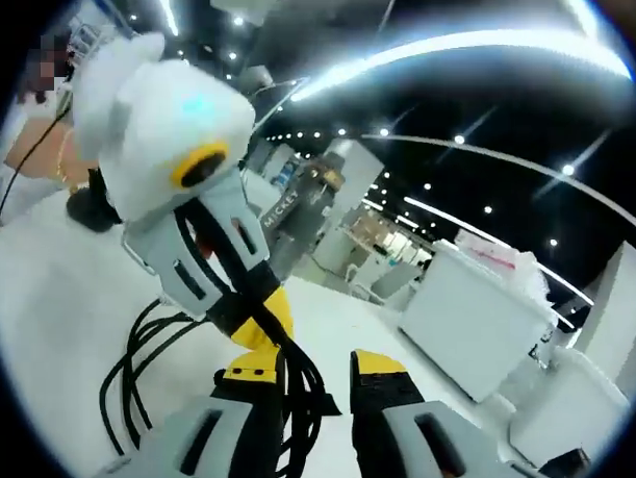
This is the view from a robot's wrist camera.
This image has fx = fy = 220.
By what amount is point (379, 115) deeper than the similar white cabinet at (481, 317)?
Roughly 304.7 cm farther from the camera.
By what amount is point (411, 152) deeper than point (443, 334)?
Roughly 346.2 cm farther from the camera.
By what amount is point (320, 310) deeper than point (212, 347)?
Roughly 24.3 cm farther from the camera.
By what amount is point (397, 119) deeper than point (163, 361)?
Roughly 308.2 cm farther from the camera.
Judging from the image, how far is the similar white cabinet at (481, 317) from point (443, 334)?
approx 11.4 cm
